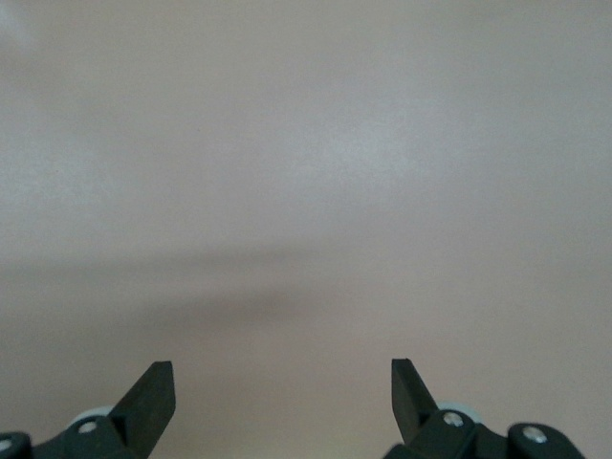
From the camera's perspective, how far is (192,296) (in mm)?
628

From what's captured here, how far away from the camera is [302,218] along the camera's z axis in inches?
24.20

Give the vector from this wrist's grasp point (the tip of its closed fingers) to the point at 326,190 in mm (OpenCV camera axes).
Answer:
(41, -126, 446)

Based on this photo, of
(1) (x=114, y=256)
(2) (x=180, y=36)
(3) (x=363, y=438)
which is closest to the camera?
(2) (x=180, y=36)

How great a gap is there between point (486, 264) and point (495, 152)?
0.614ft

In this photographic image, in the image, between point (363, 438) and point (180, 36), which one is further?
point (363, 438)

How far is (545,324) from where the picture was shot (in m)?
0.637

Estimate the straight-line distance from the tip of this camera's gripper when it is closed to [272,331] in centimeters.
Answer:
48.8

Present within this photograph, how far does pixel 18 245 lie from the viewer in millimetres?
616

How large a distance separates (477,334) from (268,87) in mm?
546

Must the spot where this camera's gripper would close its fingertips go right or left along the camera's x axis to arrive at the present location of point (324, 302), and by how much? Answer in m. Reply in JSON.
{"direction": "right", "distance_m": 0.038}

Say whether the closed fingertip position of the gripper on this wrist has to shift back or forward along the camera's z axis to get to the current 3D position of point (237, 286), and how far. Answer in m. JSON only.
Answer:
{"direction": "forward", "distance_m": 0.463}

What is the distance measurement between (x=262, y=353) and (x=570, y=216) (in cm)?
57.2

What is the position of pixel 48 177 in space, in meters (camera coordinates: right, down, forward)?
(-0.429, -0.088, 0.604)

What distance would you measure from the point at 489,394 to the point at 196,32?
787 millimetres

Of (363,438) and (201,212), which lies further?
(363,438)

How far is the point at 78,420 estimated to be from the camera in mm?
111

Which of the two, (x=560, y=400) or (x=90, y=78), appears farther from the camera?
(x=560, y=400)

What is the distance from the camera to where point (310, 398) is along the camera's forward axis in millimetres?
650

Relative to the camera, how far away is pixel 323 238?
61.9cm

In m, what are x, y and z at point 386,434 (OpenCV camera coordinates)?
(0.141, 0.365, 0.659)

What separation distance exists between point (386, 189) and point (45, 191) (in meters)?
0.565

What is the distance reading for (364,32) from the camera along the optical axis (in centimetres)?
58.3

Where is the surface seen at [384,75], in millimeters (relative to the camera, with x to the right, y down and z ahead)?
(122, -250, 590)

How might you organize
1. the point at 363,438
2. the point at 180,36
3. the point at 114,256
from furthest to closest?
the point at 363,438 > the point at 114,256 > the point at 180,36

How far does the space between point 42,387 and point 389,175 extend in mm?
704

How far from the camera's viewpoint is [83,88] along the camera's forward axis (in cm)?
59.0
